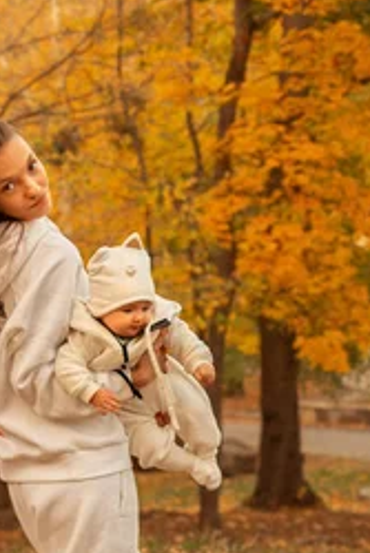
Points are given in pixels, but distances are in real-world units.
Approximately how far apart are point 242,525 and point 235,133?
3.84 m

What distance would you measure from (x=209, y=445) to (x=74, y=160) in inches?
412

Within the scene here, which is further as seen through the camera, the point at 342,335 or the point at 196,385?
the point at 342,335

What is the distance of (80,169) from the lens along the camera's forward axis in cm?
1514

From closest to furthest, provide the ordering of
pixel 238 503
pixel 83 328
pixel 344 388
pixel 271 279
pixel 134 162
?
pixel 83 328 < pixel 271 279 < pixel 134 162 < pixel 238 503 < pixel 344 388

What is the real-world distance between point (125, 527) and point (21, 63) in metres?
25.6

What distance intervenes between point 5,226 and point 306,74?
8.61 meters

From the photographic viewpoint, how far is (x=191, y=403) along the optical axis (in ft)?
16.2

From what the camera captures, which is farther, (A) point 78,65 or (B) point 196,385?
(A) point 78,65

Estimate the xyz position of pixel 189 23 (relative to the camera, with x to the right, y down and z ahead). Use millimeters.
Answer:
(31, -1814, 13347)

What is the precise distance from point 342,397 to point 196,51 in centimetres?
1860

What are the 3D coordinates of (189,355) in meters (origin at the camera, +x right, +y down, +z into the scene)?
(0.01, 0.20, 4.86)

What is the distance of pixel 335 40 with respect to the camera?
13475 mm

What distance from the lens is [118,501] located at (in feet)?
16.5

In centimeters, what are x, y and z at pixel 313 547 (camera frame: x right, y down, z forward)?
(92, 196, 1352)

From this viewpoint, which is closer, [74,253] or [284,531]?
[74,253]

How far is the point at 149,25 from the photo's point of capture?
1592 cm

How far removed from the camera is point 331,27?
13873 millimetres

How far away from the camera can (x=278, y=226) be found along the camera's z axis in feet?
43.3

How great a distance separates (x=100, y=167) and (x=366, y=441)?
14290 mm

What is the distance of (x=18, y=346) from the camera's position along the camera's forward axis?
4.93 meters

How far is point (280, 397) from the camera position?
17.7m

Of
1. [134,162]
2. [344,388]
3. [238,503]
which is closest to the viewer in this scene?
[134,162]
